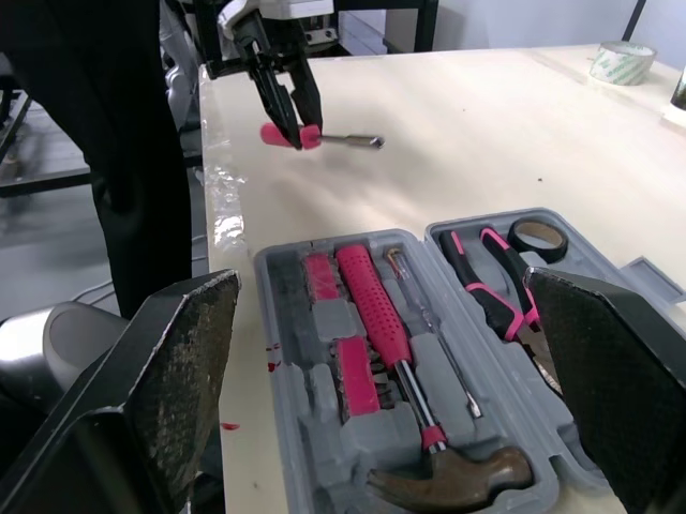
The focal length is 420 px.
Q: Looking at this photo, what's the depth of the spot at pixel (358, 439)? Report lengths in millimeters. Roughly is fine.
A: 202
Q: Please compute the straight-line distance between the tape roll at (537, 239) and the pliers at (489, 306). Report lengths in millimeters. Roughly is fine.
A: 88
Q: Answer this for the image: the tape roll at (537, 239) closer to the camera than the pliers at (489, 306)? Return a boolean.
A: false
